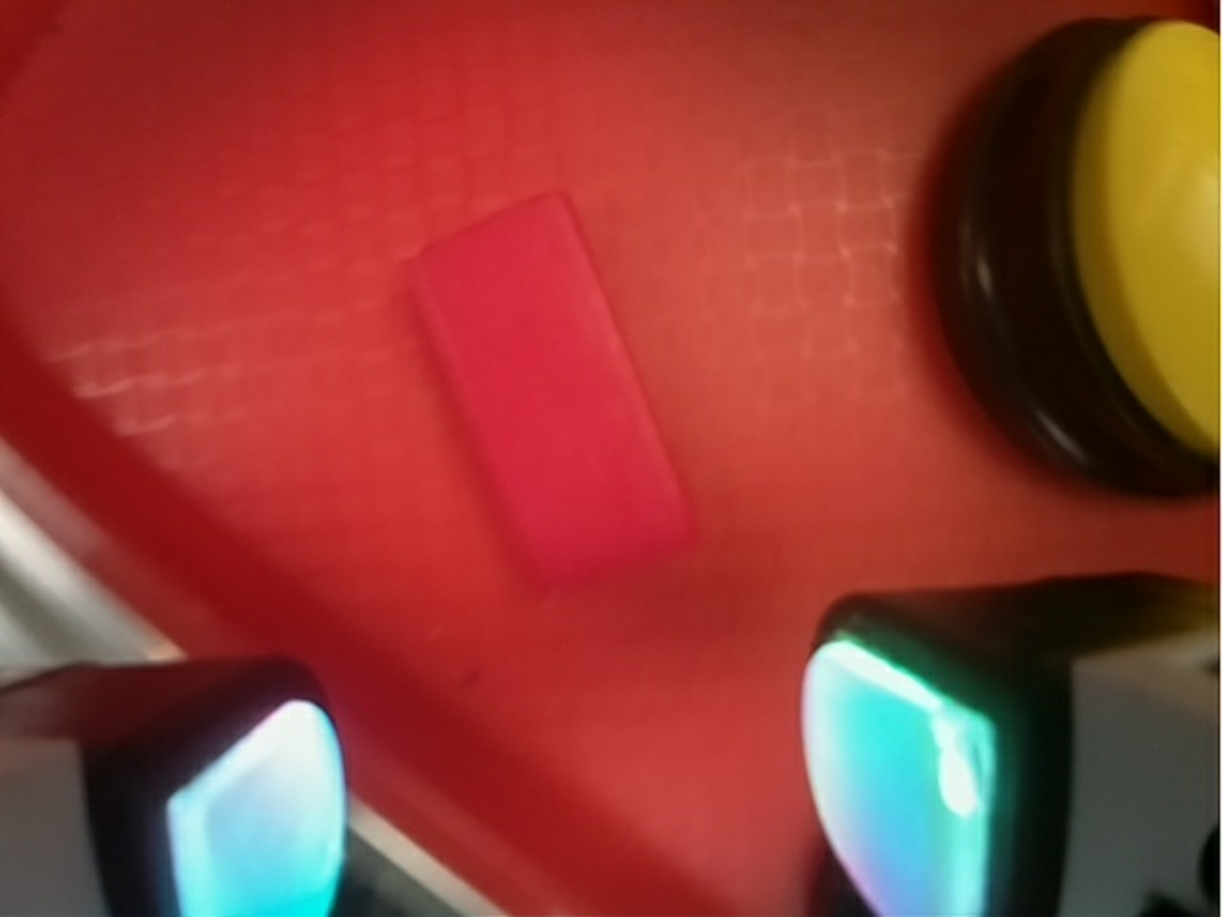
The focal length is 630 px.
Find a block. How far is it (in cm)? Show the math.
Pixel: (550, 390)
Edges: (478, 223), (618, 574)
Size in pixels = √((618 - 478)² + (574 - 223)²) = 378 px
Real size ≈ 6.0 cm
Depth = focal length · real size / size in pixels = 630 · 6.0 / 378 = 10.0 cm
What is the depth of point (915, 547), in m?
0.11
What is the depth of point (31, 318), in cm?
11.3
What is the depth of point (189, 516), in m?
0.11
